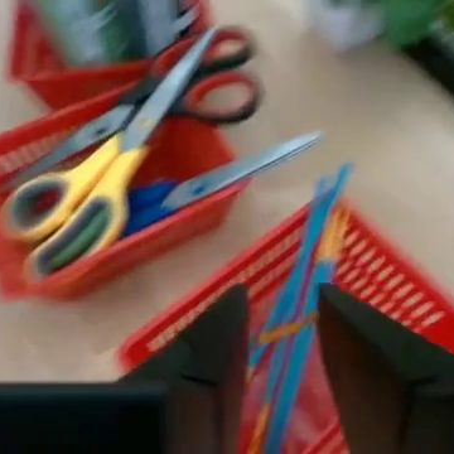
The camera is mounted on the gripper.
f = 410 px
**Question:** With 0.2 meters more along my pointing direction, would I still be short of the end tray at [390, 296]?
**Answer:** no

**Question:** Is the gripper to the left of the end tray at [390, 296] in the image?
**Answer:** yes

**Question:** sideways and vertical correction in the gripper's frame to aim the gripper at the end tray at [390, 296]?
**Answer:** 0.075 meters right, 0.063 meters down

